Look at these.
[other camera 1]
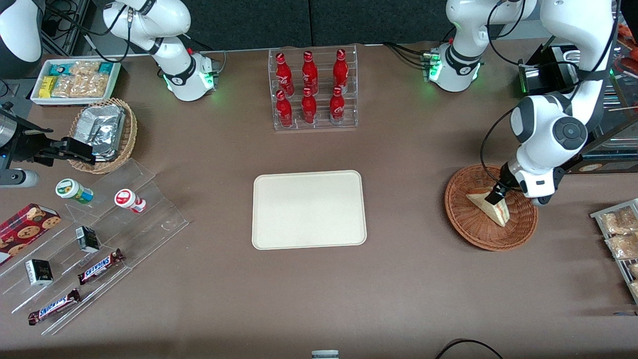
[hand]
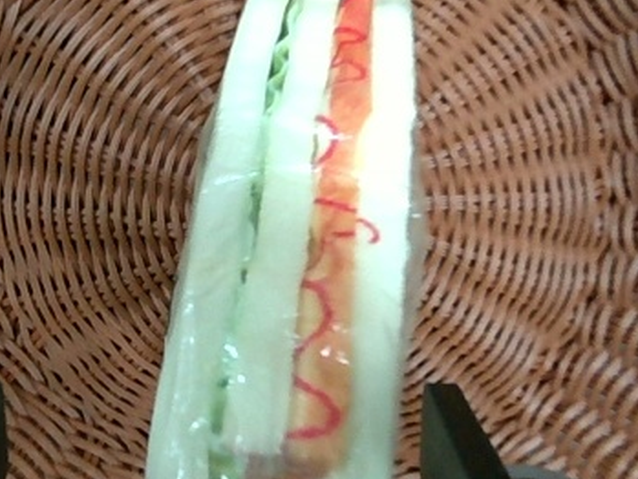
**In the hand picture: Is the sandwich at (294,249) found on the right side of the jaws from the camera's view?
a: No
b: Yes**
b

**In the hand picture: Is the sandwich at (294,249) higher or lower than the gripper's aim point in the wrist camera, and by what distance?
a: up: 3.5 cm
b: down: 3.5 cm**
a

